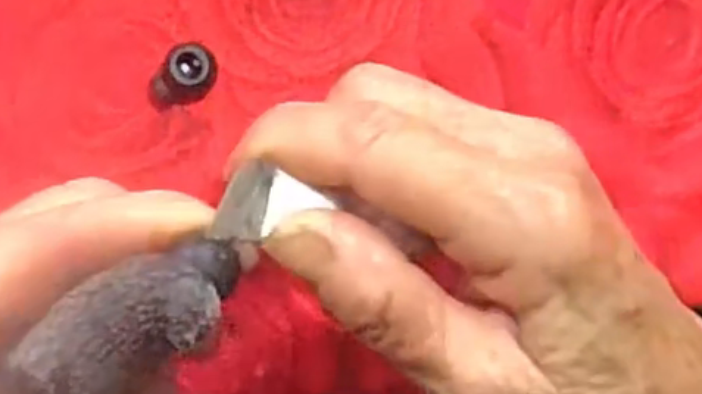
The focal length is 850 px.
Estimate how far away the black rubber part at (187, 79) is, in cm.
25.0
